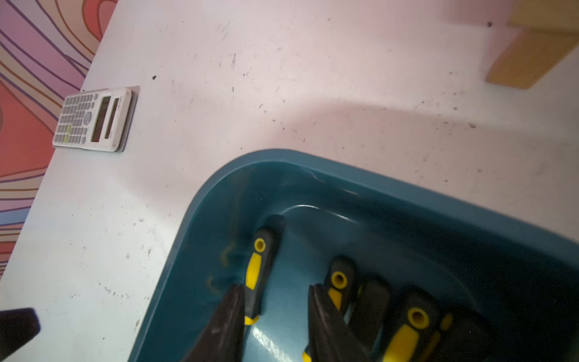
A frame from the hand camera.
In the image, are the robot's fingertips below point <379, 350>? no
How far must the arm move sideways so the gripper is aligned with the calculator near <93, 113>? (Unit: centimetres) left by 26.6
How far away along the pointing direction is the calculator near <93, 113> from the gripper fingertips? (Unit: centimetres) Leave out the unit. 22.9
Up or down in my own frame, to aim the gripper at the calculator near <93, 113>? up
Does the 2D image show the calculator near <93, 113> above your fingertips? yes
